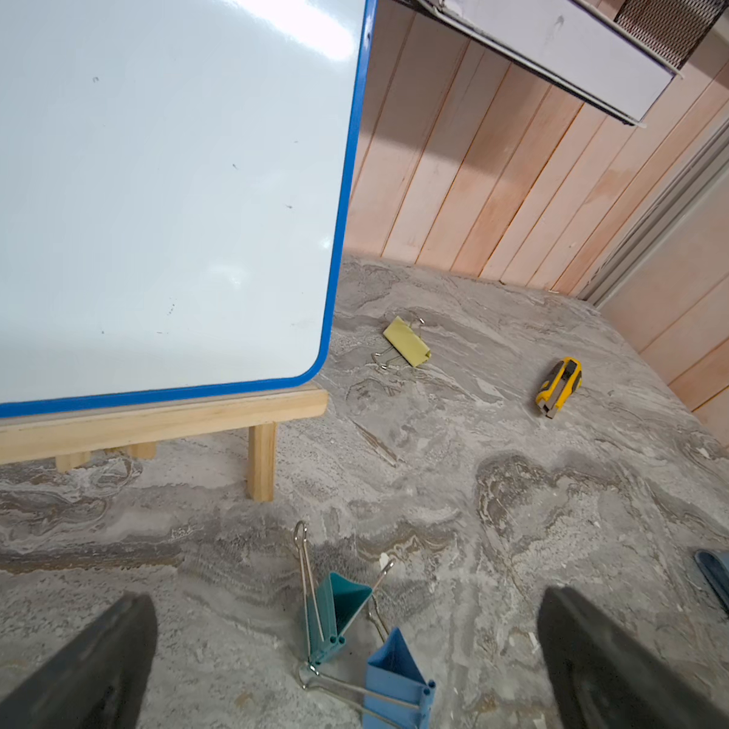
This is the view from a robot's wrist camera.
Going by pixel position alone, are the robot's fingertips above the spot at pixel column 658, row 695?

Yes.

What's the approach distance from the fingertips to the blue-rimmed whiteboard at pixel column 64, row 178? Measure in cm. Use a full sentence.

The forward offset of the blue-rimmed whiteboard from the gripper's fingertips along the tool axis is 9.9 cm.

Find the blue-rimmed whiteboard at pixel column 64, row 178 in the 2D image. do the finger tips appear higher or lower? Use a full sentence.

In the 2D image, the finger tips appear lower than the blue-rimmed whiteboard at pixel column 64, row 178.

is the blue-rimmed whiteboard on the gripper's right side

no

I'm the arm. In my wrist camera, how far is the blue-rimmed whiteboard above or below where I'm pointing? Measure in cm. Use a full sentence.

The TCP, moving up or down in the tool frame to center on the blue-rimmed whiteboard, needs to go 8.0 cm up.

